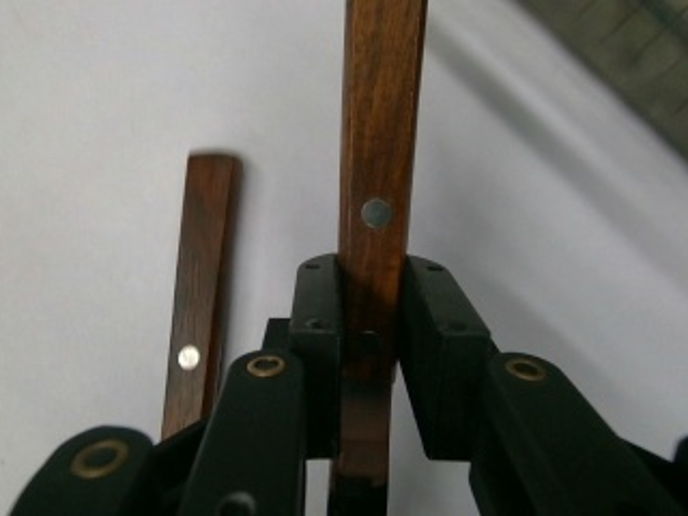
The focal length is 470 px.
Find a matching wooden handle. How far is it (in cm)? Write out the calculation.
Location: (203, 267)
Edge pixels: (174, 294), (221, 299)
Size in pixels = √((221 - 174)² + (299 - 294)²) = 47 px
True size ≈ 1.4 cm
Distance from the camera = focal length × true size / size in pixels = 470 × 1.4 / 47 = 14.0 cm
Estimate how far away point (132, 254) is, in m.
0.14
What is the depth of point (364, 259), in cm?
8.7
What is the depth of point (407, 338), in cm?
8.7
